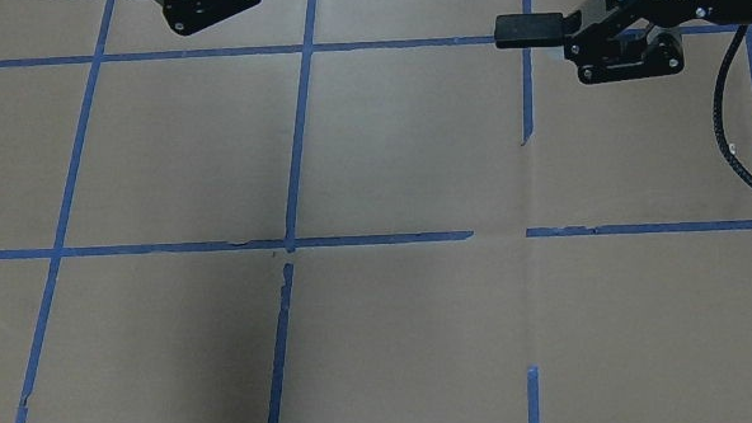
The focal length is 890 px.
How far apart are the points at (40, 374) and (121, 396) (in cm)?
8.9
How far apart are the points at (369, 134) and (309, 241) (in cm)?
13.5
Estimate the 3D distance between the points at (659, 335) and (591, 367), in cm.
7.1
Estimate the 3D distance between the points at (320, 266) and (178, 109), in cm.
25.8
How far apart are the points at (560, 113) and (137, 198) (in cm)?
45.2
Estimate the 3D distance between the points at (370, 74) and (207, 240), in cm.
25.1
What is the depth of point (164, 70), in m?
0.990
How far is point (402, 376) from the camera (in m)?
0.832
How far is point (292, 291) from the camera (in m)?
0.871
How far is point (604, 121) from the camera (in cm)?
93.5
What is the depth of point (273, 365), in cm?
83.9
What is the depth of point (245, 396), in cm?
83.0
